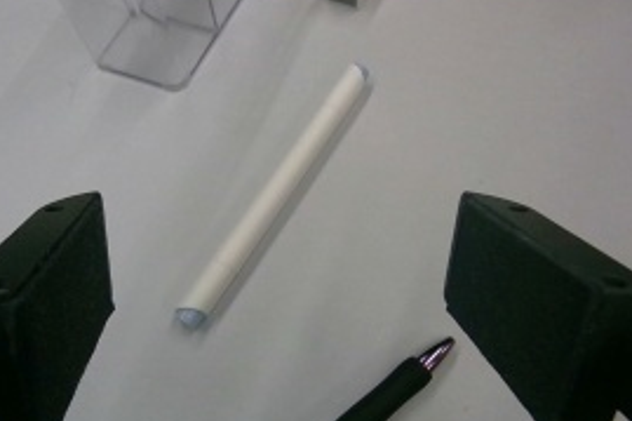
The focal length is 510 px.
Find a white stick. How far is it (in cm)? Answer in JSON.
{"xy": [280, 186], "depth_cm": 22.6}
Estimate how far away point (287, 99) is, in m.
0.258
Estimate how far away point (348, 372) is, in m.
0.201
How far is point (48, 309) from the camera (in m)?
0.079
